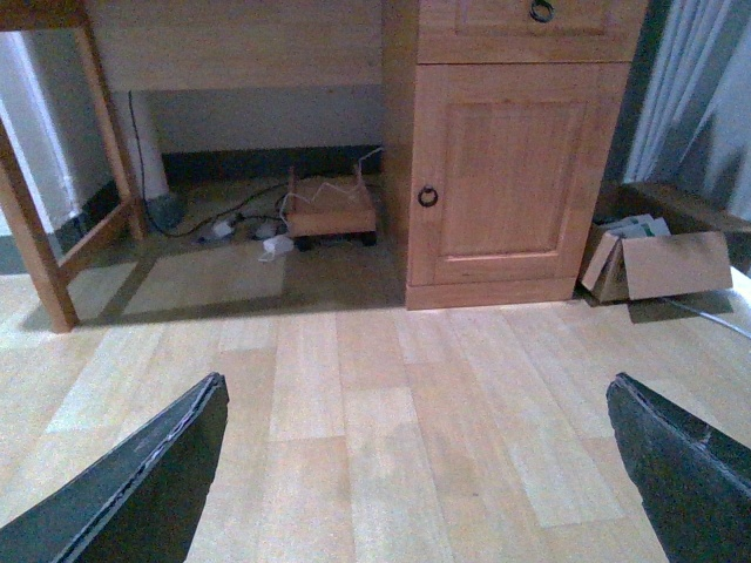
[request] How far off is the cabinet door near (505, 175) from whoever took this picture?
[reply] Its depth is about 0.963 m.
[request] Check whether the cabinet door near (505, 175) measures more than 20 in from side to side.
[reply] Nope.
